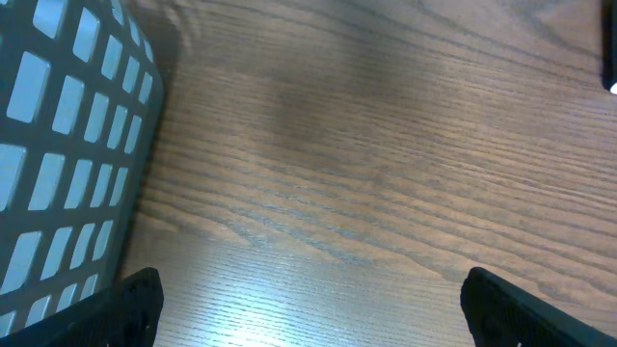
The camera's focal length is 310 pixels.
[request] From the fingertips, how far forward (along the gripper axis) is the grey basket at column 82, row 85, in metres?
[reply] The grey basket at column 82, row 85: 0.082m.
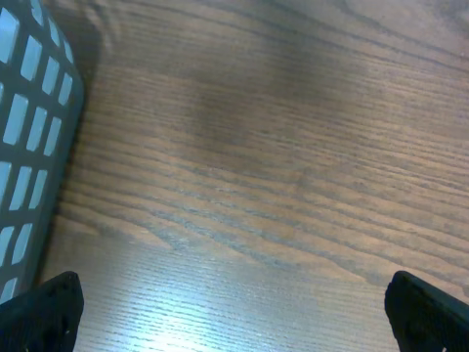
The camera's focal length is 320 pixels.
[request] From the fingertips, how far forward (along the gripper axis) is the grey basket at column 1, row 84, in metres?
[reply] The grey basket at column 1, row 84: 0.082m.
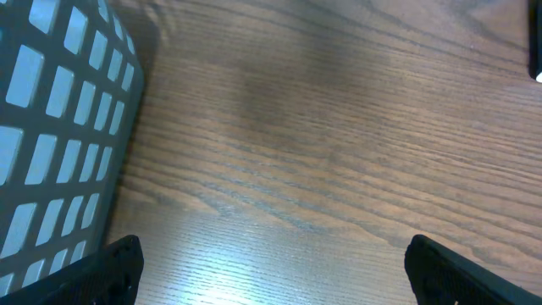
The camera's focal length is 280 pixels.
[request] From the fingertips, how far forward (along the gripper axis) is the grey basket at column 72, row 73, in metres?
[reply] The grey basket at column 72, row 73: 0.082m.
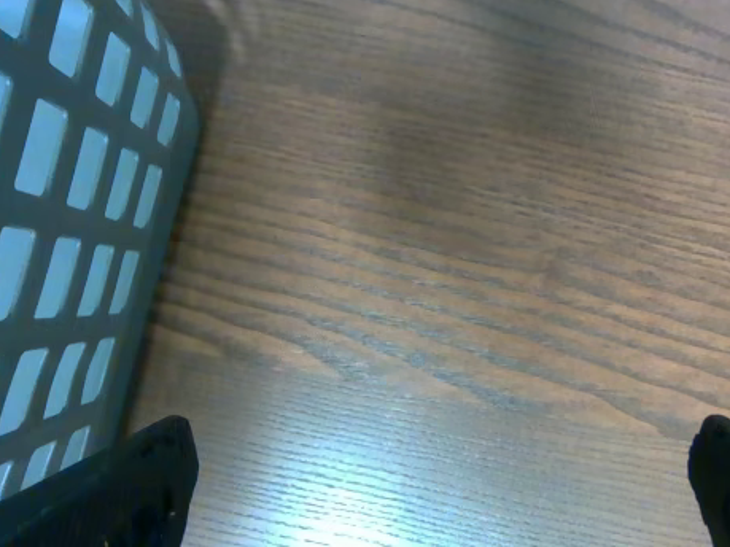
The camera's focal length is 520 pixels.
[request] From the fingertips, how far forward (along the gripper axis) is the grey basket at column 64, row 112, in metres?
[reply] The grey basket at column 64, row 112: 0.082m.
